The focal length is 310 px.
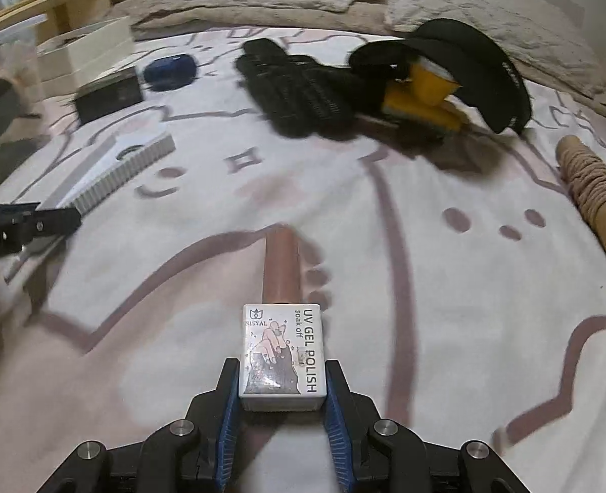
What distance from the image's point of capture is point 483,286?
0.495 ft

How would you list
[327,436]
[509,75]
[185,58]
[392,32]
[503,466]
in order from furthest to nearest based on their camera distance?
[392,32] → [185,58] → [509,75] → [327,436] → [503,466]

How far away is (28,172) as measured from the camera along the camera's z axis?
266 mm

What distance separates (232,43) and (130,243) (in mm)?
587

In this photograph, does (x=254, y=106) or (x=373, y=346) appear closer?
(x=373, y=346)

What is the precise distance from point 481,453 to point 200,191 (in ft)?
0.681

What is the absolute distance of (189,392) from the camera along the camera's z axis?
0.366 ft

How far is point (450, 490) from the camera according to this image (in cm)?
5.7

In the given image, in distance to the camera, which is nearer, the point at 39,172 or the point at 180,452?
the point at 180,452

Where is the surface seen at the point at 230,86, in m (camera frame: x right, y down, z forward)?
(-0.089, -0.210, 0.359)

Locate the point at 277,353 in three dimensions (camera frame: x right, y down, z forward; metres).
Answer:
(-0.009, 0.038, 0.107)

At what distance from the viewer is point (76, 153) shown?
27.4cm

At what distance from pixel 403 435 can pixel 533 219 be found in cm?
21.1

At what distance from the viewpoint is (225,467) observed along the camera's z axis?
0.065 m

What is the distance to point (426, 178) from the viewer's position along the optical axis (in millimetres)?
220

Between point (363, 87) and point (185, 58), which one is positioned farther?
point (185, 58)

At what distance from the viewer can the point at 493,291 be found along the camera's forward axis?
0.149m

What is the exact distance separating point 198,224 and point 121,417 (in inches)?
4.59

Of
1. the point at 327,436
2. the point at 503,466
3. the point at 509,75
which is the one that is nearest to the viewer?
the point at 503,466

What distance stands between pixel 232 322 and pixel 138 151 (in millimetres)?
183

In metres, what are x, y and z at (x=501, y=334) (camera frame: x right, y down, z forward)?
(0.101, 0.040, 0.130)

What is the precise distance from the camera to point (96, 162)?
0.252 meters

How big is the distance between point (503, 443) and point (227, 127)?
11.92 inches
